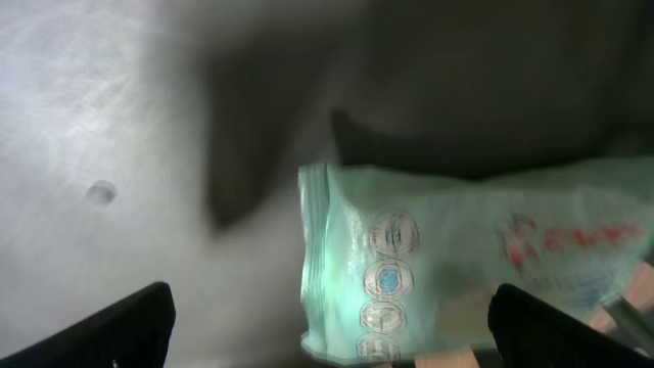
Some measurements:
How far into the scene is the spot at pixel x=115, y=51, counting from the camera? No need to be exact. 8 cm.
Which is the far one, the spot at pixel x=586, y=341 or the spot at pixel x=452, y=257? The spot at pixel x=452, y=257.
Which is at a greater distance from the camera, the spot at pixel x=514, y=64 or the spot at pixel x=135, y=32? The spot at pixel x=514, y=64.
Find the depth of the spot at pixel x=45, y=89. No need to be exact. 8 cm.
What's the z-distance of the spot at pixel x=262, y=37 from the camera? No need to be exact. 9 cm.
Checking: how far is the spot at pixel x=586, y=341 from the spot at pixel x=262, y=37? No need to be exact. 10 cm.
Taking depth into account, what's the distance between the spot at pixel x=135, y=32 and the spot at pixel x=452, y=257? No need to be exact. 11 cm.
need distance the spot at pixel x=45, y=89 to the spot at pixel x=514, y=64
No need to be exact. 13 cm.
